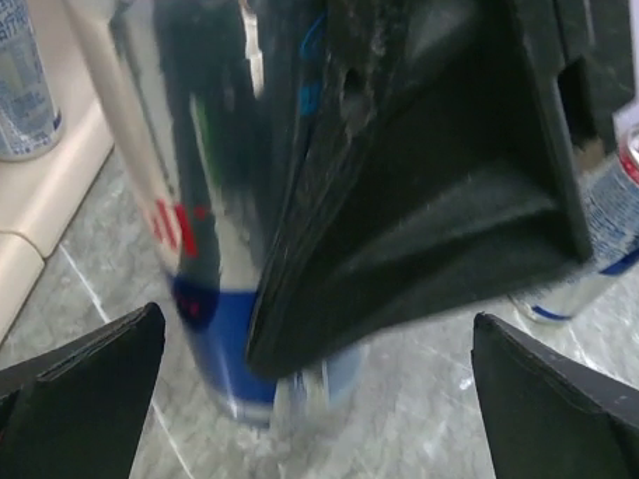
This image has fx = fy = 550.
How far are the gripper fingertips from the silver-and-blue can near 196,13?
8.8 centimetres
